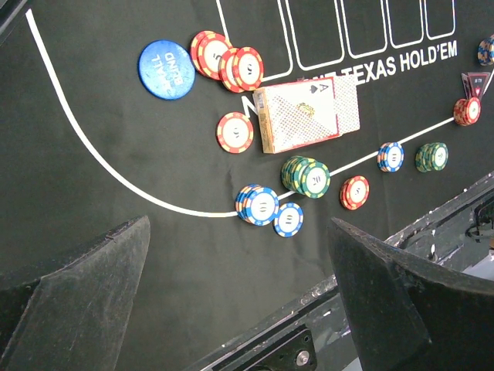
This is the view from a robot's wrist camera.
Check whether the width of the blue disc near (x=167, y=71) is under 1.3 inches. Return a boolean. False
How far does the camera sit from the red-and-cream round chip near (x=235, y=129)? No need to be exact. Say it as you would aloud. Twelve inches
